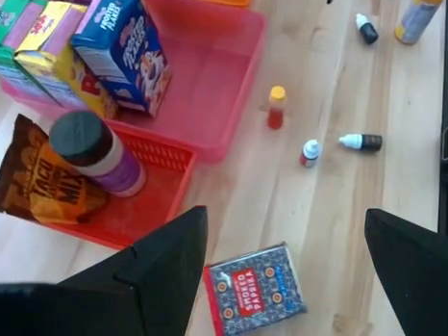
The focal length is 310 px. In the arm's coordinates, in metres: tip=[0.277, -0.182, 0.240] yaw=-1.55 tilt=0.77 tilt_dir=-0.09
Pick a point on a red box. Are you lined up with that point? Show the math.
Red box: at (257, 288)
Spot straight below the gripper: (250, 271)
Gap right in the image ~ 0.007 m
Gap up in the image ~ -0.014 m
Image right, in the arm's axes = (cos(yaw), sin(yaw)) = (cos(-1.55), sin(-1.55)) = (0.021, -1.000)
Image up, in the arm's axes = (-sin(yaw), cos(yaw)) = (1.000, 0.021)
Move = gap right * image right + gap up * image up = 0.007 * (0.021, -1.000) + (-0.014) * (1.000, 0.021) = (-0.014, -0.007) m
Goal = tip + move = (0.277, -0.182) + (-0.014, -0.007) = (0.263, -0.189) m
Length of the move = sqrt((-0.014)**2 + (-0.007)**2) = 0.016 m
Lined up (within 0.02 m)? 0.016 < 0.02, so yes
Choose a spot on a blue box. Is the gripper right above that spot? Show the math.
Blue box: at (127, 52)
Spot straight below the gripper: (250, 271)
Gap right in the image ~ -0.128 m
Gap up in the image ~ 0.199 m
Image right, in the arm's axes = (cos(yaw), sin(yaw)) = (cos(-1.55), sin(-1.55)) = (0.021, -1.000)
Image up, in the arm's axes = (-sin(yaw), cos(yaw)) = (1.000, 0.021)
Move = gap right * image right + gap up * image up = -0.128 * (0.021, -1.000) + 0.199 * (1.000, 0.021) = (0.196, 0.132) m
Goal = tip + move = (0.277, -0.182) + (0.196, 0.132) = (0.473, -0.050) m
Length of the move = sqrt(0.196**2 + 0.132**2) = 0.236 m
Lined up (within 0.02 m)? 0.236 >= 0.02, so no
